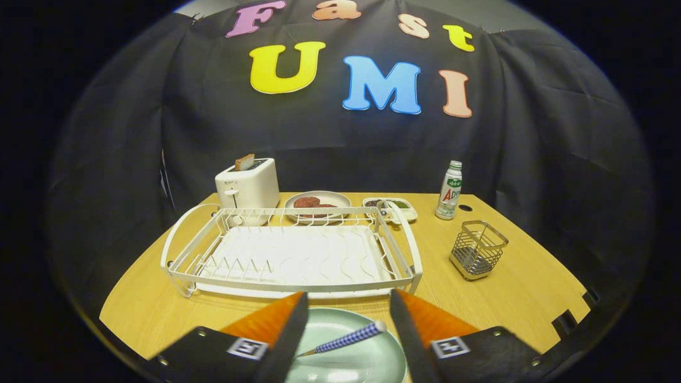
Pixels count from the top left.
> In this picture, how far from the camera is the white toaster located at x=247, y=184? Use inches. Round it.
19
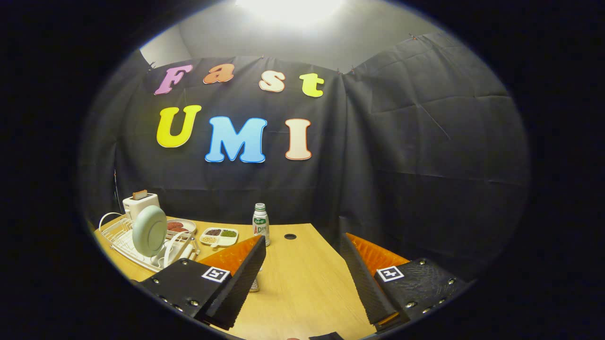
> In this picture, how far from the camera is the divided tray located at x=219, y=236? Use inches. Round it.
21
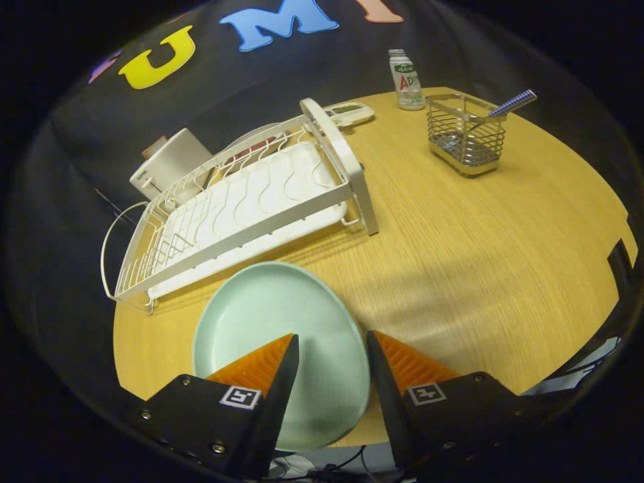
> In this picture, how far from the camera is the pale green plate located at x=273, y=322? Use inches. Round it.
7
